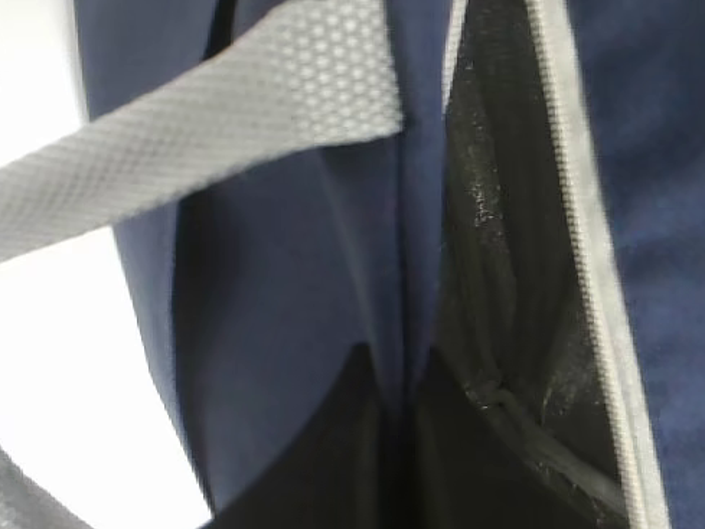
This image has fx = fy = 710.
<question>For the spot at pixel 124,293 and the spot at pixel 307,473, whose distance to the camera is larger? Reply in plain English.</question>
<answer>The spot at pixel 124,293 is farther.</answer>
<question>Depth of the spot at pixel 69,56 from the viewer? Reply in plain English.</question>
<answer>Estimated at 10.9in.</answer>
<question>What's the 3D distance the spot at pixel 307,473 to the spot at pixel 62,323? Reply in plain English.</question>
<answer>The distance is about 9.5in.</answer>
